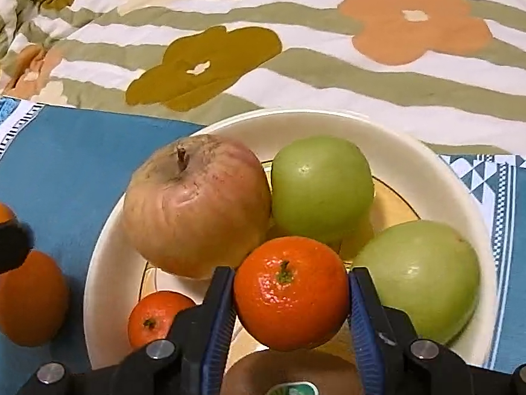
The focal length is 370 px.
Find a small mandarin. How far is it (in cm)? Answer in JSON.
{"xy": [291, 293], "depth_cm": 9.9}
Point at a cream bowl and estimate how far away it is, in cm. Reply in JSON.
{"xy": [463, 191], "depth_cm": 16.3}
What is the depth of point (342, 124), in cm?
20.6
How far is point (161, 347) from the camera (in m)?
0.076
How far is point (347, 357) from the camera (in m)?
0.141
